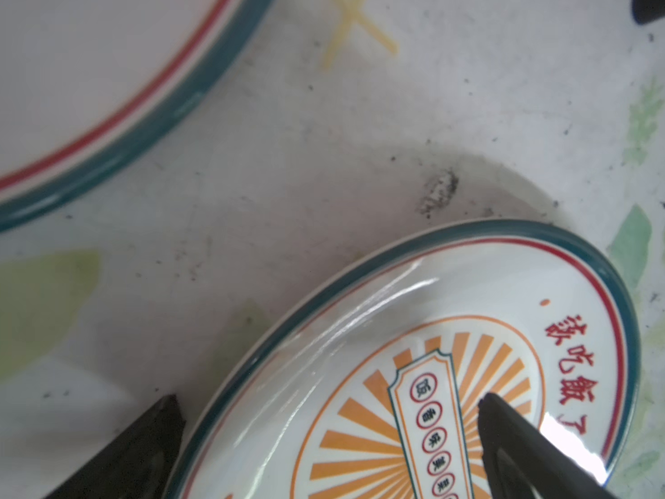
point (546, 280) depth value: 4.5 in
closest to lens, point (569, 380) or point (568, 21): point (568, 21)
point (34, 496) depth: 3.6 in
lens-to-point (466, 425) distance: 5.0 in
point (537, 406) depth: 5.5 in
